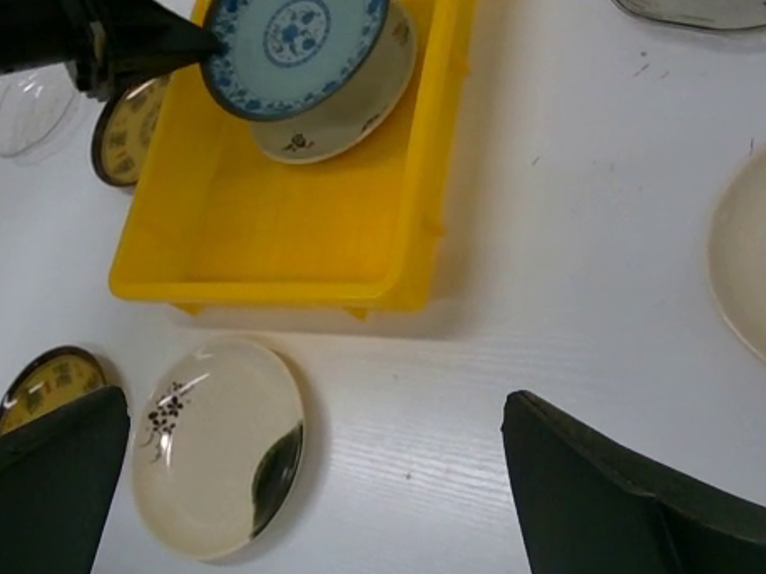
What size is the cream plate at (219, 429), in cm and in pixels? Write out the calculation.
Physical size: about 14.9 cm
Edges: (169, 545), (267, 349)
Size in the image = sqrt((267 - 169)^2 + (545 - 349)^2) = 219 px
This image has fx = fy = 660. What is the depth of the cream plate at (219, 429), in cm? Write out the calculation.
Distance = focal length * physical size / size in the image = 660 * 14.9 / 219 = 44.9 cm
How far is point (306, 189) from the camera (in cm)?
50.0
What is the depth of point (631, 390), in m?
0.34
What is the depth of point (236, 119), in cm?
56.7
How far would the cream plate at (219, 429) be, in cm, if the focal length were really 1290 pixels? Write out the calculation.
Distance = focal length * physical size / size in the image = 1290 * 14.9 / 219 = 87.8 cm
